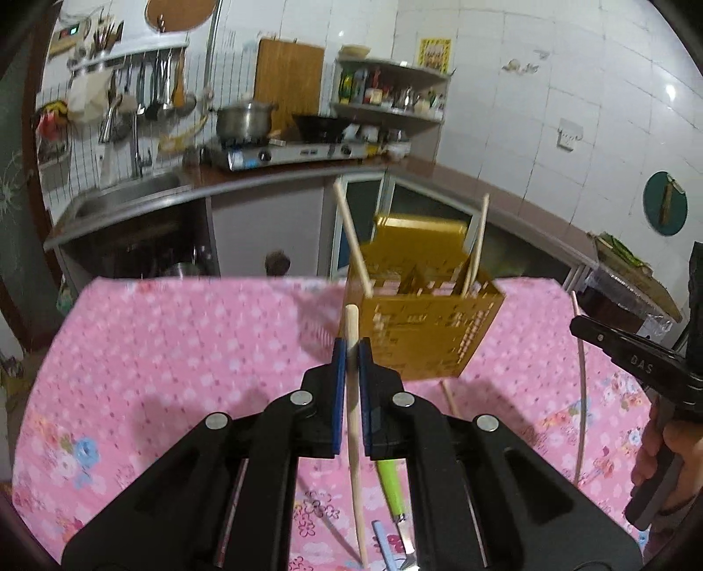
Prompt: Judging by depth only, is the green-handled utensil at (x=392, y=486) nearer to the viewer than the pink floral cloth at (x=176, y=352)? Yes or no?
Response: yes

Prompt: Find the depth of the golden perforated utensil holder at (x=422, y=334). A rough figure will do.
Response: 25 centimetres

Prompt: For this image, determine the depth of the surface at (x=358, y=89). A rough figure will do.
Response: 142 centimetres

